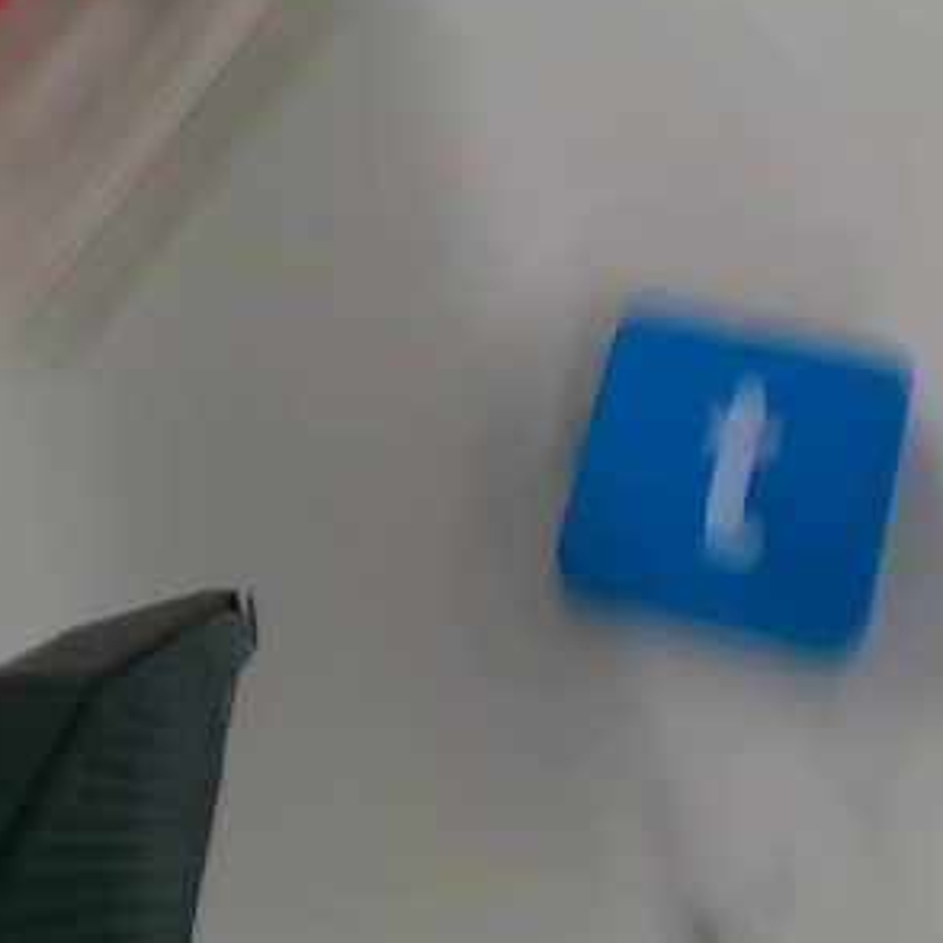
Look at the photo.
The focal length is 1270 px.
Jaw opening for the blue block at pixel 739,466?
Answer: That'd be about 3.4 centimetres.
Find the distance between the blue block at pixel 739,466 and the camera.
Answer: It's 13.8 centimetres away.
